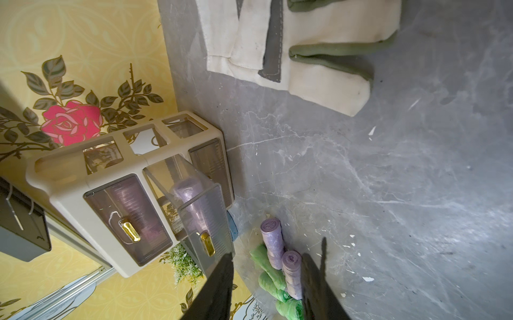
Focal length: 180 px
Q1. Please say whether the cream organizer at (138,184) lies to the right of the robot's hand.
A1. No.

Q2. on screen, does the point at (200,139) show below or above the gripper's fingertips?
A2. Above.

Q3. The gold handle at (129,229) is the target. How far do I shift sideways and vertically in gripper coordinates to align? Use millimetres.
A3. Left by 231 millimeters, down by 149 millimeters.

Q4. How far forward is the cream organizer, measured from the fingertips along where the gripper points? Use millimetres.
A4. ~185 millimeters.

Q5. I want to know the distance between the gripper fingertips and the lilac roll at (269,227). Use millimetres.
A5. ~244 millimeters.

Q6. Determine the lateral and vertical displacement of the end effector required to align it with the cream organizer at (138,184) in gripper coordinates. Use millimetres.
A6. Left by 207 millimeters, down by 78 millimeters.

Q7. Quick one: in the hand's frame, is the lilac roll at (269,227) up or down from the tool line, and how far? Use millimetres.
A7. Down by 162 millimeters.

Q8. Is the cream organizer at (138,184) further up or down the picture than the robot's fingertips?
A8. Up.

